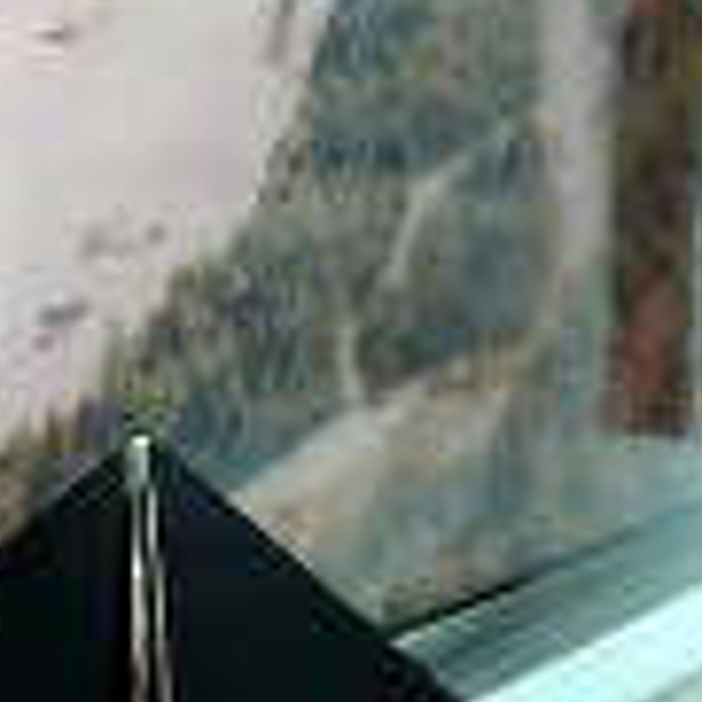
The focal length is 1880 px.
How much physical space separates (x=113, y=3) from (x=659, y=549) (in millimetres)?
430

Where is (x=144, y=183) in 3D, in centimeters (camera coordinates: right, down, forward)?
(-5.8, -4.7, 52.6)

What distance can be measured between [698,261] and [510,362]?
16.0 centimetres

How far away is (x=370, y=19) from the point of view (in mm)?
612

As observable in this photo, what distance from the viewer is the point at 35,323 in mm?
495

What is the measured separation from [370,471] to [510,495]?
10.2 cm

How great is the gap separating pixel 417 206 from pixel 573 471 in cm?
16.7

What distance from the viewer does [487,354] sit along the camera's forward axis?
0.700 metres

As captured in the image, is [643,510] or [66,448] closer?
[66,448]

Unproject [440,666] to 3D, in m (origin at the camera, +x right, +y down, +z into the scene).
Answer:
(0.032, 0.114, 0.692)

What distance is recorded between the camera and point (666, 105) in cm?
79.9

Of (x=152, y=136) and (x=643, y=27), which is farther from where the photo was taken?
(x=643, y=27)

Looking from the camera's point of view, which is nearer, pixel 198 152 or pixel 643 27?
pixel 198 152

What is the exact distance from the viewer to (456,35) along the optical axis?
65.7cm

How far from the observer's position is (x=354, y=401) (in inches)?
24.80

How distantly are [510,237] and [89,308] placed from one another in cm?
23.4

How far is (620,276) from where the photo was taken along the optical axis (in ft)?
2.564

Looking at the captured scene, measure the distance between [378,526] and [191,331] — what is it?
0.431ft

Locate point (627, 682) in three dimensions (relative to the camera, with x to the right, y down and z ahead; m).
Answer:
(0.112, 0.135, 0.797)

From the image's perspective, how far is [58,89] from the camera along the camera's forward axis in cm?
49.3

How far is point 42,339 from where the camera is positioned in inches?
19.62
